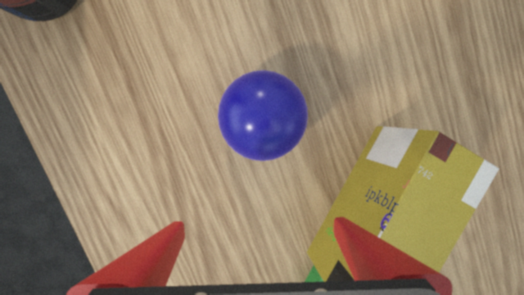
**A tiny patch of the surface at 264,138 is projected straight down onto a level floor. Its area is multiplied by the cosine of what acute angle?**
about 24 degrees

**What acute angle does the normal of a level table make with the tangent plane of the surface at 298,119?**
about 50 degrees

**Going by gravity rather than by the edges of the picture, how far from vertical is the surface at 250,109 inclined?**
about 67 degrees

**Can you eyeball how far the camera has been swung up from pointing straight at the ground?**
about 10 degrees

